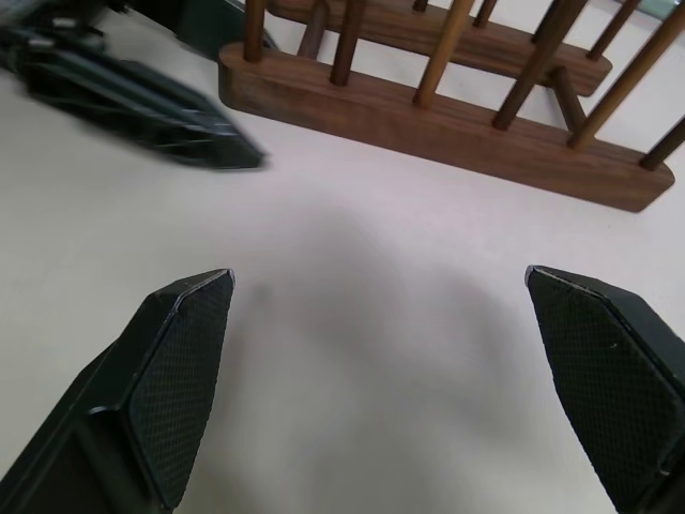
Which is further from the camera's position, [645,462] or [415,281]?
[415,281]

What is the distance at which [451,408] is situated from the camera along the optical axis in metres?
0.12

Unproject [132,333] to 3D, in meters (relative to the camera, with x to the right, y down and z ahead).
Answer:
(-0.033, 0.012, 0.067)

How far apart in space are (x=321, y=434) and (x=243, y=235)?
0.225ft

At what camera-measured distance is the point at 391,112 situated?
0.575 feet

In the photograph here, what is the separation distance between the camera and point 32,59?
13.1cm

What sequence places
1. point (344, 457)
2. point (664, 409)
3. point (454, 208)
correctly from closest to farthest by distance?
point (664, 409) < point (344, 457) < point (454, 208)

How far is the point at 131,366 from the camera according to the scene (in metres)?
0.06

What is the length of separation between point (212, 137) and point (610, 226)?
0.573ft

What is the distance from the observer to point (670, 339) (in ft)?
0.21

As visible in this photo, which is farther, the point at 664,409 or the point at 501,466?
the point at 501,466

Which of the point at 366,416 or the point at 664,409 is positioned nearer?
the point at 664,409

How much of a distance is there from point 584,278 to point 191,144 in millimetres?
130

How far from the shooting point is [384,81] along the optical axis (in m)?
0.19

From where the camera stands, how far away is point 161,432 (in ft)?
0.21

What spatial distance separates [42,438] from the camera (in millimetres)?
54

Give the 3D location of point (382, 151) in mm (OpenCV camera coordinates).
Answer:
(20, -46, 186)

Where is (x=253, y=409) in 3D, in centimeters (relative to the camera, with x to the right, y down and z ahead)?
(-2.2, 4.0, 11.1)

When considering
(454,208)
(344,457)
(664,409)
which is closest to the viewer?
(664,409)

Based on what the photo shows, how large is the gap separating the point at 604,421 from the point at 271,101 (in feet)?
0.53

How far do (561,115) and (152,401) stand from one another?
0.25 m

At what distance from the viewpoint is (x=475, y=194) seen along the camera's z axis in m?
0.18

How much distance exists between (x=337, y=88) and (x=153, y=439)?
6.07 inches
